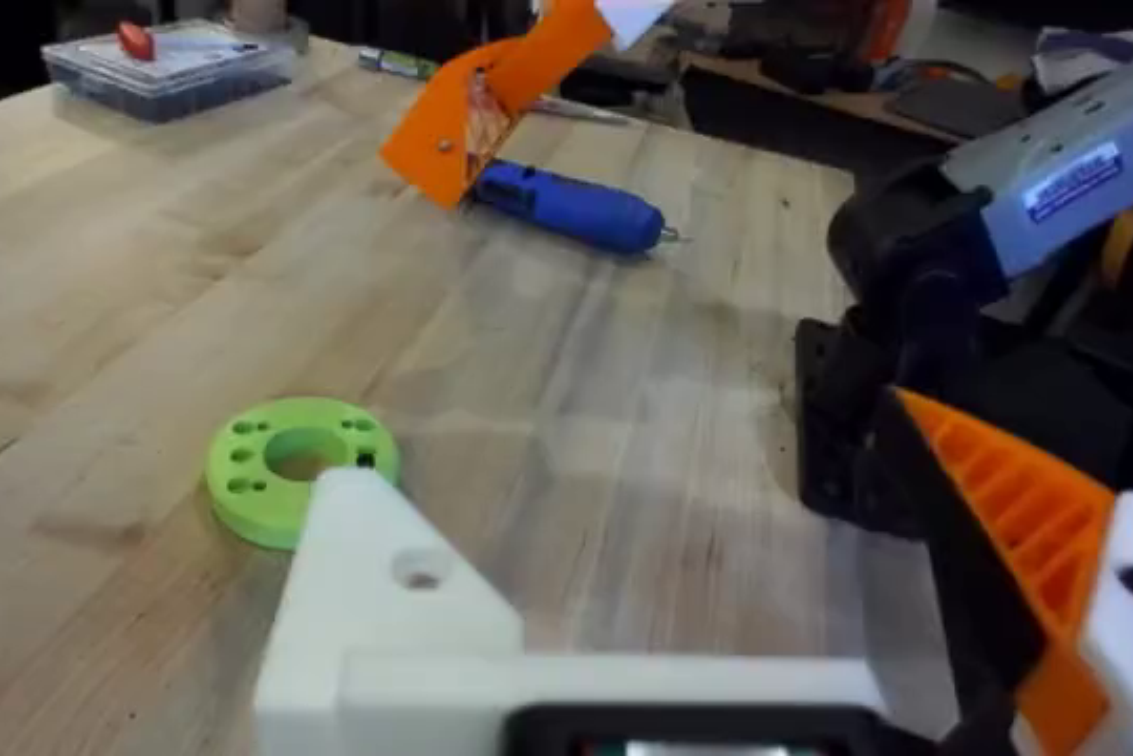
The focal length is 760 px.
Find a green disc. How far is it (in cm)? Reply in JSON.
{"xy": [296, 437], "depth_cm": 38.0}
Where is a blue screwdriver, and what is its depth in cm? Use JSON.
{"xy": [584, 211], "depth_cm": 60.4}
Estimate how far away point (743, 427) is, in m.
0.47
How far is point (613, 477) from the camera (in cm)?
41.2
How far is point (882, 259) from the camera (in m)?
0.39
